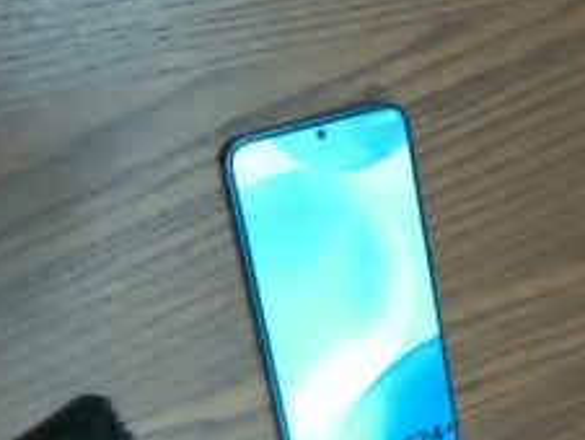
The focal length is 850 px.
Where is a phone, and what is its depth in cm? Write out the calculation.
Pixel: (324, 172)
Endpoints: (259, 328), (437, 292)
Apparent span = sqrt((437 - 259)**2 + (328 - 292)**2) = 182 px
True span ~ 7.5 cm
Depth = focal length * true span / apparent span = 850 * 7.5 / 182 = 35.0 cm
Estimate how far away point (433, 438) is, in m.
0.358
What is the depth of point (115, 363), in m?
0.298
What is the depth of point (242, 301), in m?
0.319
